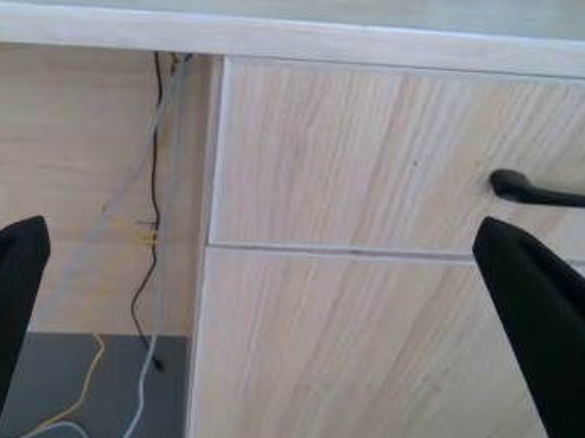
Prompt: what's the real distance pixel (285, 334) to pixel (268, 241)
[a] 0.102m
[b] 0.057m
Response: a

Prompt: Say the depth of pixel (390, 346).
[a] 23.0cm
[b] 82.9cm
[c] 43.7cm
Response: c

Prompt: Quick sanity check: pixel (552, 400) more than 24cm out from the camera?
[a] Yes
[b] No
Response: b

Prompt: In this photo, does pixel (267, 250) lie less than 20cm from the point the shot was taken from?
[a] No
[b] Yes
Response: a

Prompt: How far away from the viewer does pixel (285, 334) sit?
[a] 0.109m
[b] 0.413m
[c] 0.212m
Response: b

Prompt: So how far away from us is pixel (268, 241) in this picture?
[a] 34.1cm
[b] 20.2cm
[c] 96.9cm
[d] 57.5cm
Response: a

